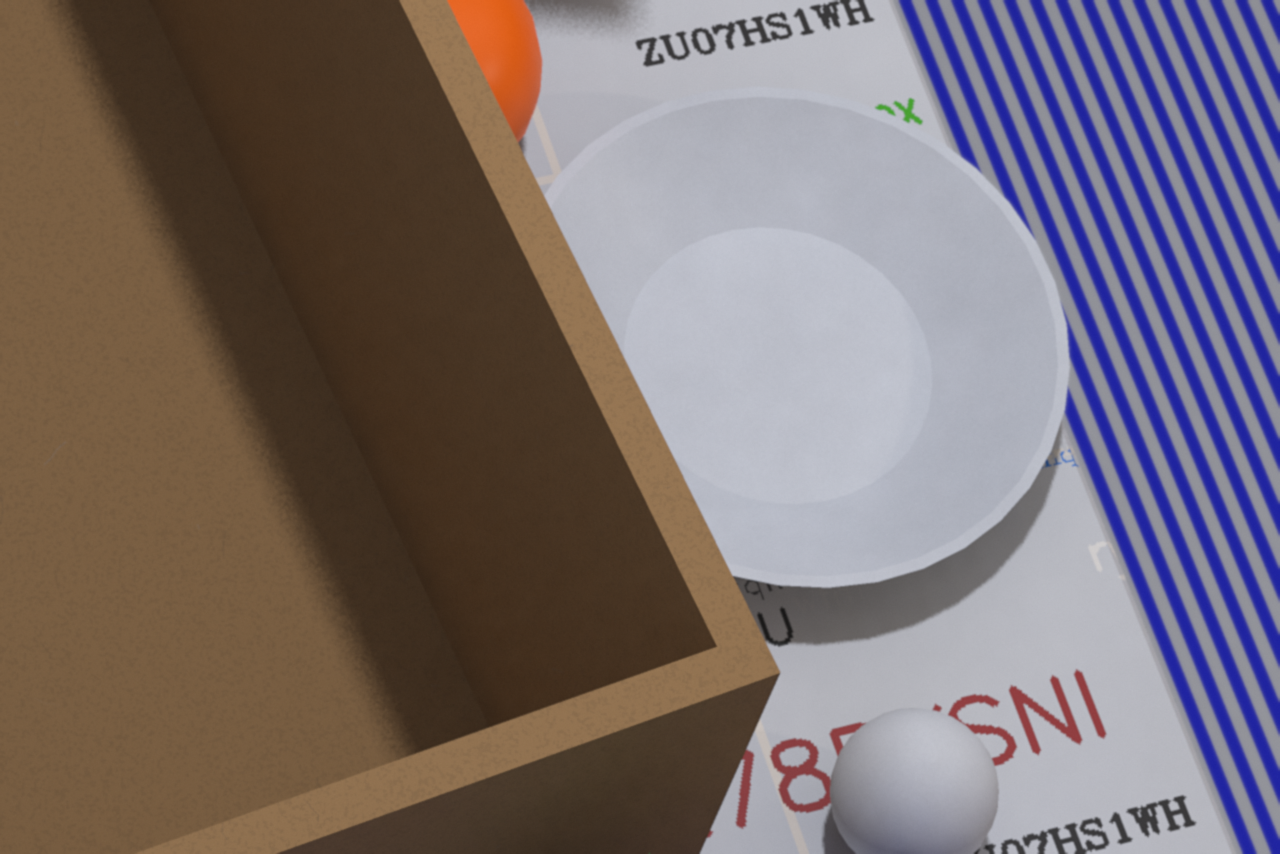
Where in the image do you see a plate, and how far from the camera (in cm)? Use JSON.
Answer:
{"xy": [822, 326], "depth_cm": 119.7}

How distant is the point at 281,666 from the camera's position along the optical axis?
113.1 cm

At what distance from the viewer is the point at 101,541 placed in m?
1.138

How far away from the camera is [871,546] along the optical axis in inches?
45.52

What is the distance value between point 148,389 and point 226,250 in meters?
0.044

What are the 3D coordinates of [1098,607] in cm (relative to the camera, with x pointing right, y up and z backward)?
(11.3, -4.5, -117.7)

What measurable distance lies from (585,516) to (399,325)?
0.335 feet

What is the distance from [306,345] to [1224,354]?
1.214 metres

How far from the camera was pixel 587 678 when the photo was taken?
3.444ft

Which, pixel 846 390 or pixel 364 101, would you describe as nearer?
pixel 364 101

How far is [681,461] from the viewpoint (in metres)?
1.172

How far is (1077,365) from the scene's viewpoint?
7.585 ft

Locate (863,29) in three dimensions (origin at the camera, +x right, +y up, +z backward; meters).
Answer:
(0.058, 0.104, -1.245)

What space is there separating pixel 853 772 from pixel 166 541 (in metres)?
0.174

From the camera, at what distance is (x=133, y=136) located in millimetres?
1191

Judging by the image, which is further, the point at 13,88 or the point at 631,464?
the point at 13,88

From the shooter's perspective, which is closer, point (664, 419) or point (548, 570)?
point (548, 570)

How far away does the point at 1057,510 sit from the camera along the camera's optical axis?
3.897 ft
